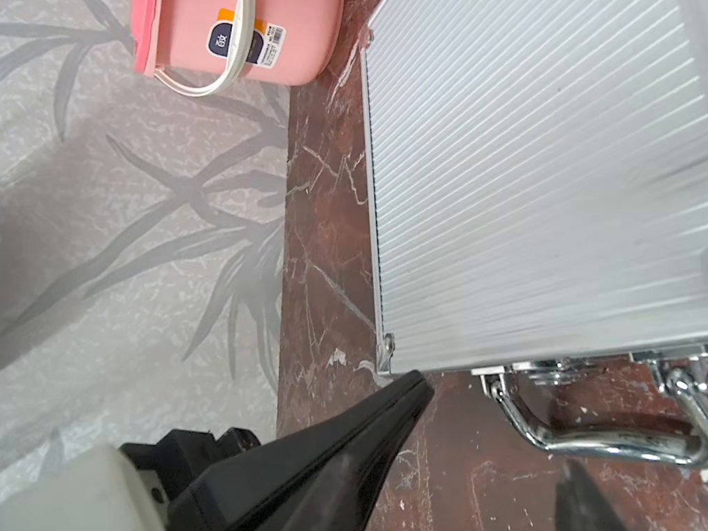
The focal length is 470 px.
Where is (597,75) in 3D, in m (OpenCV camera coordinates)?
(0.075, -0.055, 0.129)

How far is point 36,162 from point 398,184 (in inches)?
23.72

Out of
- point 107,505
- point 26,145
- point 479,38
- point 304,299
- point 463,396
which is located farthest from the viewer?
point 26,145

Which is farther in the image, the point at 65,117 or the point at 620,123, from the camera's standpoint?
the point at 65,117

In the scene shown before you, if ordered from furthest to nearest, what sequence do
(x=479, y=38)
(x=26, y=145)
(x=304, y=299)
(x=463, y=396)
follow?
(x=26, y=145) → (x=304, y=299) → (x=463, y=396) → (x=479, y=38)

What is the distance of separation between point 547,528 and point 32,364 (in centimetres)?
65.2

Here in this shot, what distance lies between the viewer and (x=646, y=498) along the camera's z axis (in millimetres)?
181

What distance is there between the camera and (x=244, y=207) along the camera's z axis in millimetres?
771

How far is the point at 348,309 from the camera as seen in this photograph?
47.5 cm

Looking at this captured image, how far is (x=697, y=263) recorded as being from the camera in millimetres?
103

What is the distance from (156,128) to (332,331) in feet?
1.364

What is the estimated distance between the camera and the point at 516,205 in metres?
0.164

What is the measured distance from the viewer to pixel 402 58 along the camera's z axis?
0.816 feet

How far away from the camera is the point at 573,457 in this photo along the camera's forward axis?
0.218 metres

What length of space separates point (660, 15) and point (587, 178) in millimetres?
47

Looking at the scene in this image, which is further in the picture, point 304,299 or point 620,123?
point 304,299

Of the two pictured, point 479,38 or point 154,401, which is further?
point 154,401

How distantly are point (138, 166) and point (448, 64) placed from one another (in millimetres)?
614

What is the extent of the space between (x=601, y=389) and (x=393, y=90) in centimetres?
17.9

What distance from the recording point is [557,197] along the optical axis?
145mm

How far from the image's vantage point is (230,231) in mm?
763

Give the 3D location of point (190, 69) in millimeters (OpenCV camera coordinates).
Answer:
(-168, -199, 531)

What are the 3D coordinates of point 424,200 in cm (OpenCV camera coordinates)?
(3.5, -3.0, 22.6)
